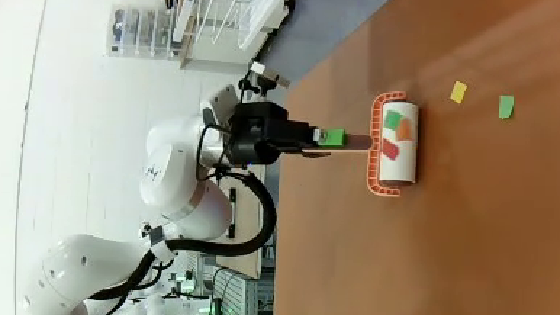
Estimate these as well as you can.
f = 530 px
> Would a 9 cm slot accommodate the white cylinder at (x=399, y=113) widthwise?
Yes
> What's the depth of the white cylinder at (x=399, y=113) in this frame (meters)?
0.658 m
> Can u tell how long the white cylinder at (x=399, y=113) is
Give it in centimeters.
11.0 cm
